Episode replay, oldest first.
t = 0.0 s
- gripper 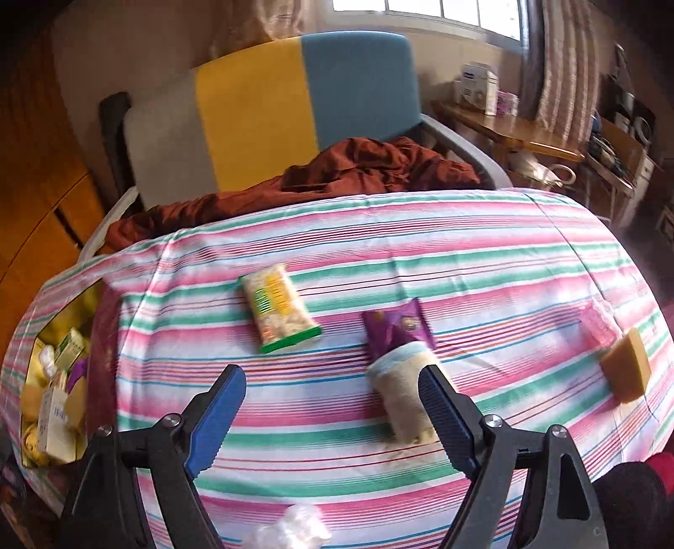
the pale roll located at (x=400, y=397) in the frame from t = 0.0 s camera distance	7 inches.
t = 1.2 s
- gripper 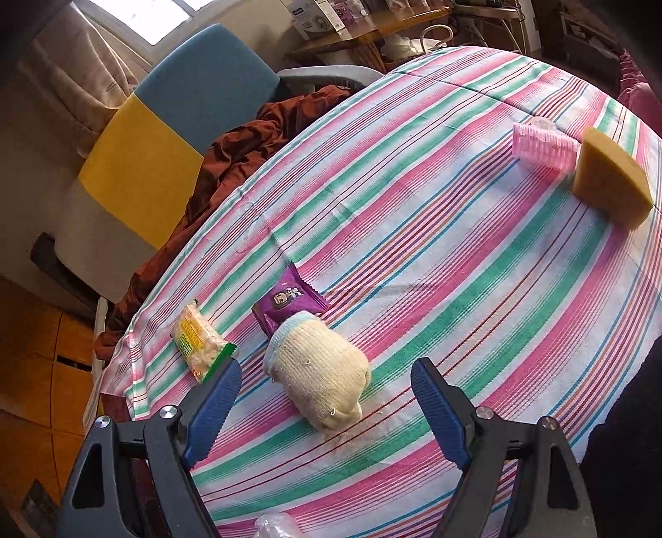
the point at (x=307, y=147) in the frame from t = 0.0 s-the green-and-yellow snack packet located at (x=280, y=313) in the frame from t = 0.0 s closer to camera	The green-and-yellow snack packet located at (x=280, y=313) in the frame from t = 0.0 s.
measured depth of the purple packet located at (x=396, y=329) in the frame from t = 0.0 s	8 inches.
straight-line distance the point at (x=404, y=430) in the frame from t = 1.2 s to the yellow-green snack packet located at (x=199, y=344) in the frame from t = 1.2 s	8 inches.
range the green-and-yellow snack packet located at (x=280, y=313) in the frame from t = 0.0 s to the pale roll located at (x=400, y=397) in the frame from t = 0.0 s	5 inches.
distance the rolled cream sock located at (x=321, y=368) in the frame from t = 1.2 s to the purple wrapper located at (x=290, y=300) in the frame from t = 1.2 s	3 inches.
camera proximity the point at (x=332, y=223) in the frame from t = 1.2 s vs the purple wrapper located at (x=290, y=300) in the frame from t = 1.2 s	The purple wrapper located at (x=290, y=300) in the frame from t = 1.2 s.
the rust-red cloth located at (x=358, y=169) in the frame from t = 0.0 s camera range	20 inches.
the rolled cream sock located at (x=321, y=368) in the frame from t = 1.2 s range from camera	5 inches.
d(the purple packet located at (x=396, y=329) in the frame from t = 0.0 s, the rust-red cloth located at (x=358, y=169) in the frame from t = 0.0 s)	17 inches.
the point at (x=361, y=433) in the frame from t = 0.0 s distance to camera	7 inches.
